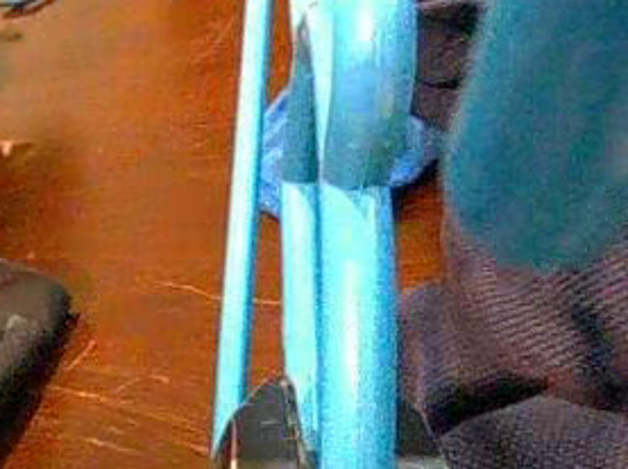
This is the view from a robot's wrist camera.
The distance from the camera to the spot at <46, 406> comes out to 10.4 inches.
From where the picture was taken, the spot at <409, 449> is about 3.4 inches away.
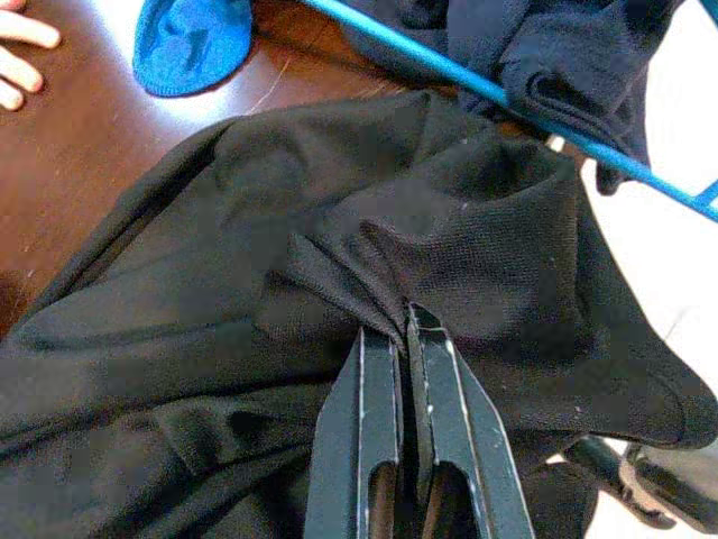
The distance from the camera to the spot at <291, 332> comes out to 4.2 inches.
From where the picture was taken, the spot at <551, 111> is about 7.0 inches away.
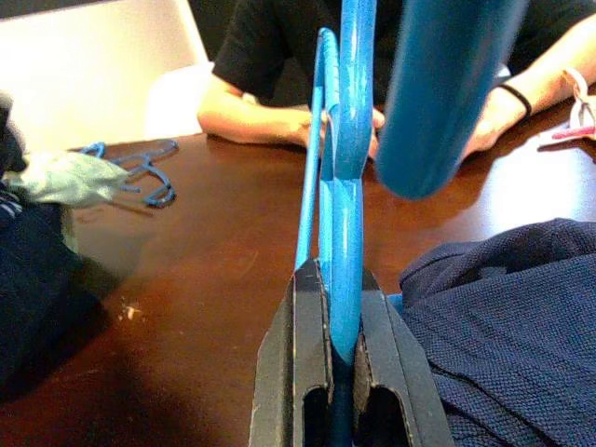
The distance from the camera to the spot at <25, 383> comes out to 11.7 inches.
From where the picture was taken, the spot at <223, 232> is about 16.0 inches away.
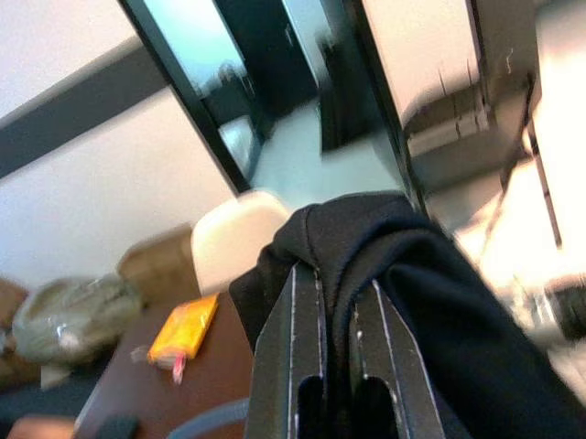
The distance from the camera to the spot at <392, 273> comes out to 3.7 inches.
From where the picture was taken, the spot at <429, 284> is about 3.9 inches away.
